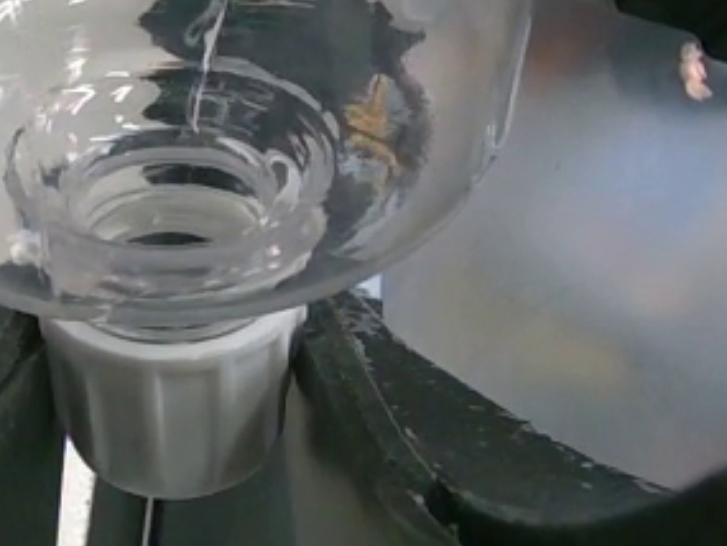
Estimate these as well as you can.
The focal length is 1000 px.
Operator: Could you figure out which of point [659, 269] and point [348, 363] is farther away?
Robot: point [659, 269]
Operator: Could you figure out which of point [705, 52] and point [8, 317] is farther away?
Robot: point [705, 52]
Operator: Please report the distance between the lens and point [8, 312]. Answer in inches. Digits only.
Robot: 4.4
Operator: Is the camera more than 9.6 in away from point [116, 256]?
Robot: No
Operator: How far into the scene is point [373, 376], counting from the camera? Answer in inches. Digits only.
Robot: 4.0
